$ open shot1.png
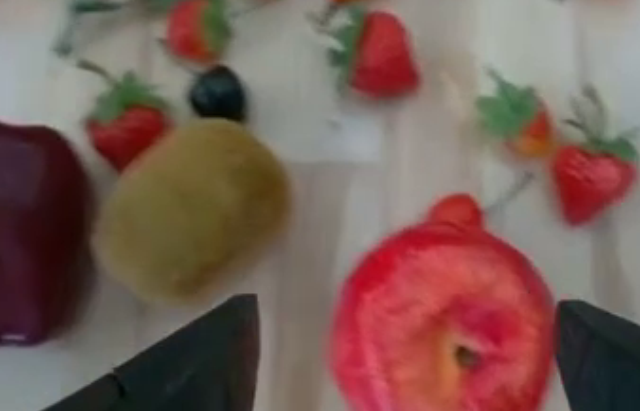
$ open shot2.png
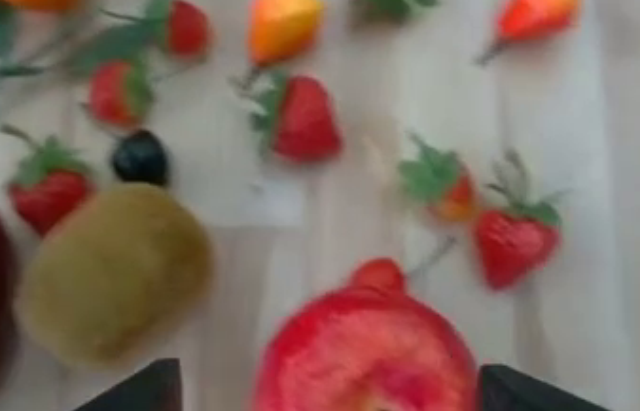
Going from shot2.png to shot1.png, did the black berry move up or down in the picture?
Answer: up
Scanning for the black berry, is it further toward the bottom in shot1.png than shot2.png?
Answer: no
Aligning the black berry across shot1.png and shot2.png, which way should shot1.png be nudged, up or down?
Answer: down
